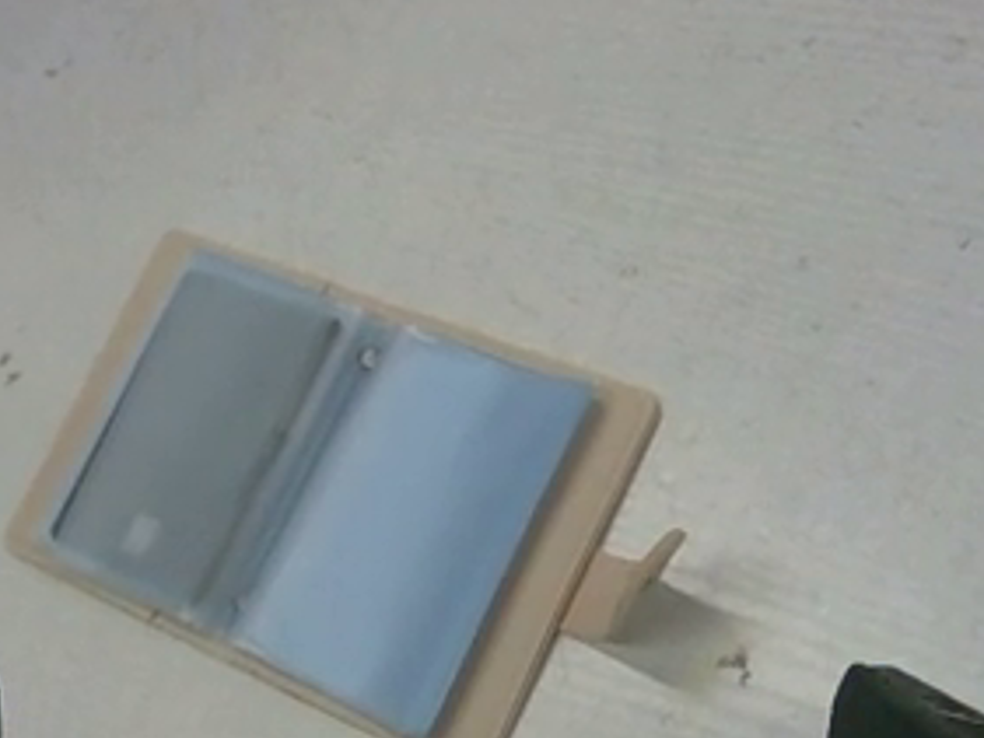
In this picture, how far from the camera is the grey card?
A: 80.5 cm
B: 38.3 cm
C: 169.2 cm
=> B: 38.3 cm
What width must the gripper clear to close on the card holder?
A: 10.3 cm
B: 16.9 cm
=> A: 10.3 cm
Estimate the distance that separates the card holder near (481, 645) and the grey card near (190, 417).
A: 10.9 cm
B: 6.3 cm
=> A: 10.9 cm
